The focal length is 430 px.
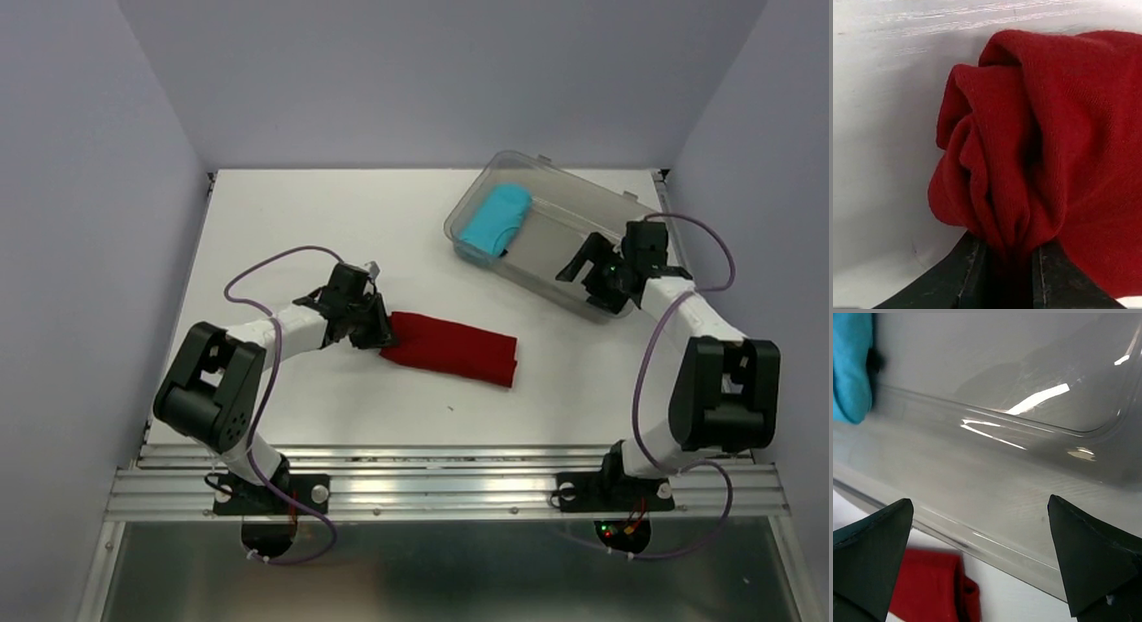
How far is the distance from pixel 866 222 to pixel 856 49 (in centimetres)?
5.4

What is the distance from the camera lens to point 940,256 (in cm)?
15.8

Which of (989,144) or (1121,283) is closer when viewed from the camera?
(989,144)

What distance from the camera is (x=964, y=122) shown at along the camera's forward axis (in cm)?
11.5

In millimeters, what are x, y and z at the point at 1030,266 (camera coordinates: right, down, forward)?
(11, 30, 112)

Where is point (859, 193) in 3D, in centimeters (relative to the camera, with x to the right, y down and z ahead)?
(-3.9, 1.2, 13.8)

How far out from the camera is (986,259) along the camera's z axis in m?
0.108

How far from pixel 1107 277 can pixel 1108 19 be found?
92 millimetres

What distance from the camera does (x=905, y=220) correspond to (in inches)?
5.79

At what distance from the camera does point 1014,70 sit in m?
0.119

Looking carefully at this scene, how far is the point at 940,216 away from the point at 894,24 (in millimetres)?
57

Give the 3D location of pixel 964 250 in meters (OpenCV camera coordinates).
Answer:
(-0.006, 0.025, 0.113)

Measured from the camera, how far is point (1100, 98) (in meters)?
0.118

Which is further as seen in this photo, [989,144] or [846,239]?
[846,239]

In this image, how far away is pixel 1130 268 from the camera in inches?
5.95

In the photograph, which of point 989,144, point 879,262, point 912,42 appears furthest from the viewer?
point 879,262

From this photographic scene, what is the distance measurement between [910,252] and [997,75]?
7.2cm

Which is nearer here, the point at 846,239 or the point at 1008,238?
the point at 1008,238

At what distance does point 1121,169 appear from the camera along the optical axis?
13.0 cm

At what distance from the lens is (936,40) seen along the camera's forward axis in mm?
131

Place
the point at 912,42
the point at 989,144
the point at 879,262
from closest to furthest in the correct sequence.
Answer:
the point at 989,144
the point at 912,42
the point at 879,262

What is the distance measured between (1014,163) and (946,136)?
0.032 meters
